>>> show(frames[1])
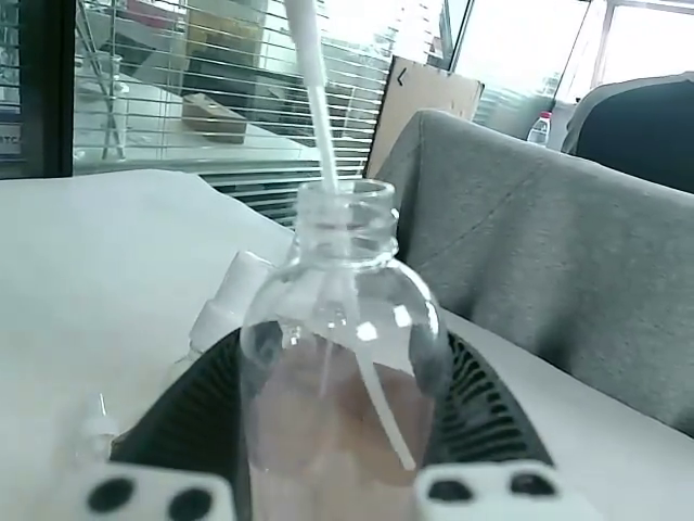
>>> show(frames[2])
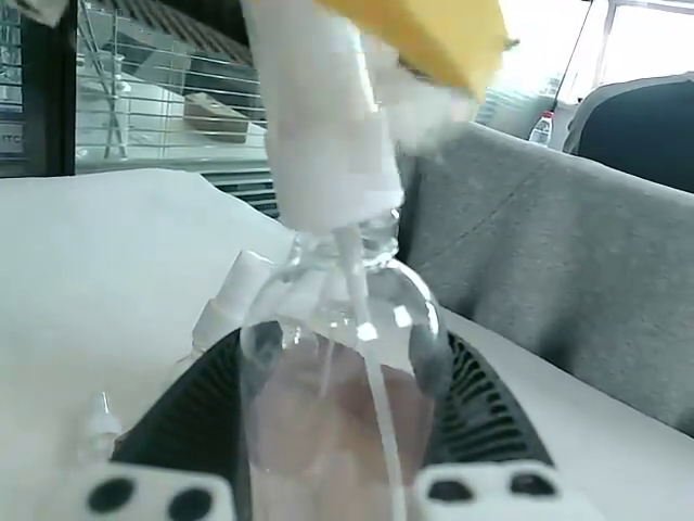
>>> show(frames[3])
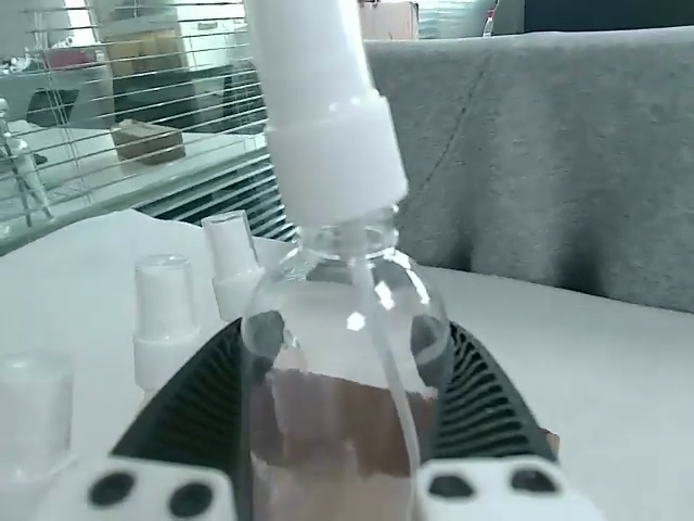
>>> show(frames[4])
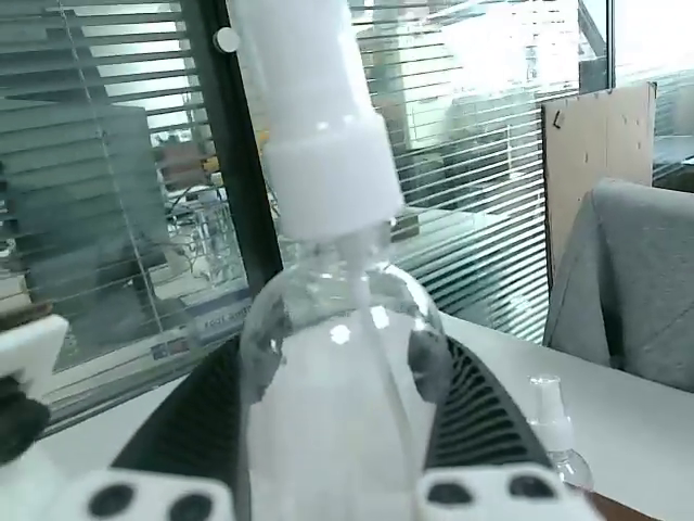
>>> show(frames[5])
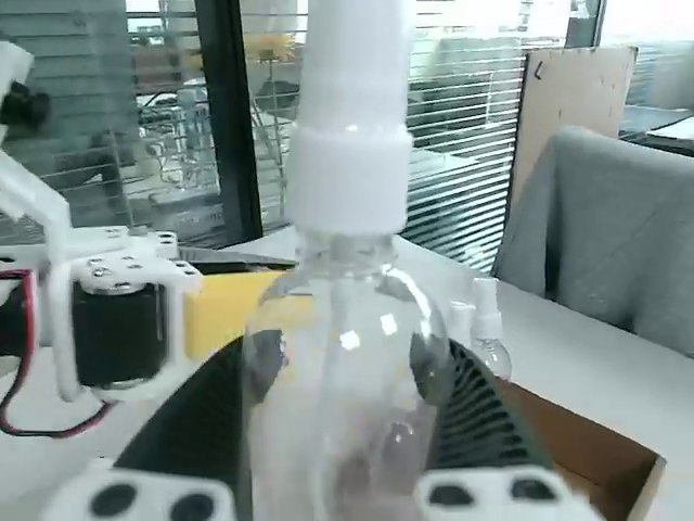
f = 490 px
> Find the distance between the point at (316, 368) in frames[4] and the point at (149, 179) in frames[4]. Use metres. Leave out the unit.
0.695
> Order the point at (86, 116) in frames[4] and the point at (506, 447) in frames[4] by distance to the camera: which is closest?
point at (506, 447) in frames[4]
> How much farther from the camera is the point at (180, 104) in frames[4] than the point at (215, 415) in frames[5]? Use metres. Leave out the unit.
0.618
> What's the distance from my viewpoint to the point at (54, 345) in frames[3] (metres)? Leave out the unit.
0.378
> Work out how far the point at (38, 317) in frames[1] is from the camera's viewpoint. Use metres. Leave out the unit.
0.349
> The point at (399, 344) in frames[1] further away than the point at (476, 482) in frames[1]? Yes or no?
yes
